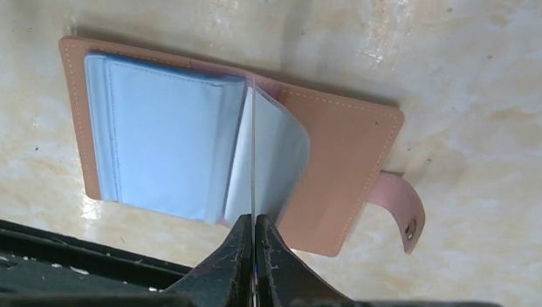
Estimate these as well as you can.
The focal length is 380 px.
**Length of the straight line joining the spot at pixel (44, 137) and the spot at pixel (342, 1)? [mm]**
Roughly 175 millimetres.

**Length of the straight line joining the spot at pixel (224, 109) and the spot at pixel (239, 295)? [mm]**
Roughly 114 millimetres.

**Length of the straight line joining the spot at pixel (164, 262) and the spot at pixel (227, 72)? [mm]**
Roughly 166 millimetres.

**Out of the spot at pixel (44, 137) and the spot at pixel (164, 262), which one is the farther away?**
The spot at pixel (164, 262) is the farther one.

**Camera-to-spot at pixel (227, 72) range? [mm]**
175 millimetres or so.

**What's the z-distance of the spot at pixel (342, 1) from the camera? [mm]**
I'd say 154 millimetres.

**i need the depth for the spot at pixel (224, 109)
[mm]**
Depth: 176 millimetres.

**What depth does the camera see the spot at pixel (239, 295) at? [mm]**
Close to 73 millimetres.

